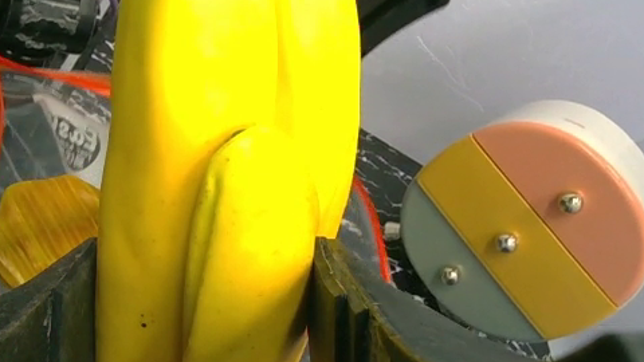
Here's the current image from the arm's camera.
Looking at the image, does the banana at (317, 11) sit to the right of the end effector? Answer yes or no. Yes
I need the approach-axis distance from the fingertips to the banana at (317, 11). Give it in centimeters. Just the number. 2.8
